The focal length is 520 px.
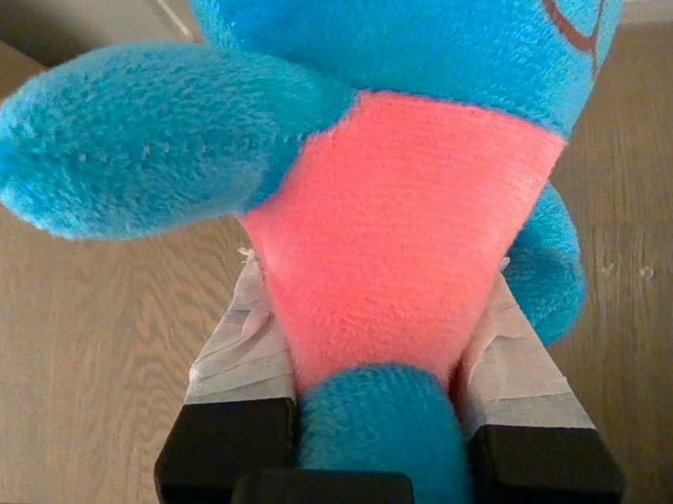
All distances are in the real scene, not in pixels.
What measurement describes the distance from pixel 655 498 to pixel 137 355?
591 mm

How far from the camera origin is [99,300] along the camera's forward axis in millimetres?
595

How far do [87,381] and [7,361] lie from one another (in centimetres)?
10.4

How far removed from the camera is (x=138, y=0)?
44.0 cm

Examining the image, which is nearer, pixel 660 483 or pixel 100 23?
pixel 100 23

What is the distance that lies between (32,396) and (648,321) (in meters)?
0.704

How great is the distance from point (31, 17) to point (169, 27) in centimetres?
11.9

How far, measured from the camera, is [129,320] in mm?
592

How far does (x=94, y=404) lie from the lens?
59.5 centimetres

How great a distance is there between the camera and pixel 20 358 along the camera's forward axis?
0.600 meters

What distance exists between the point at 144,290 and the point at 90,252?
7.8cm

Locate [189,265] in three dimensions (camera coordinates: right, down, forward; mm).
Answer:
(-169, 16, 589)

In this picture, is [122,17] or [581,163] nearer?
[122,17]

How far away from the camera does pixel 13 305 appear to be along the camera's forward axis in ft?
1.971

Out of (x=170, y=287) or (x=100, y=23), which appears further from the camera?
(x=170, y=287)

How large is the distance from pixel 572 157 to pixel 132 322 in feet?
1.724

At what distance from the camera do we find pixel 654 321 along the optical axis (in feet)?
1.850

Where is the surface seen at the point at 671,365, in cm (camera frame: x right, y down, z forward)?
(35.7, 12.2, 56.3)

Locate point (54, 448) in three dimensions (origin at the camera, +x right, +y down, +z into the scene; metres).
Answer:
(-0.336, 0.234, 0.597)

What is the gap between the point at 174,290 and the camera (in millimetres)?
590

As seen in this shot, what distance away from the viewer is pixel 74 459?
0.596 meters
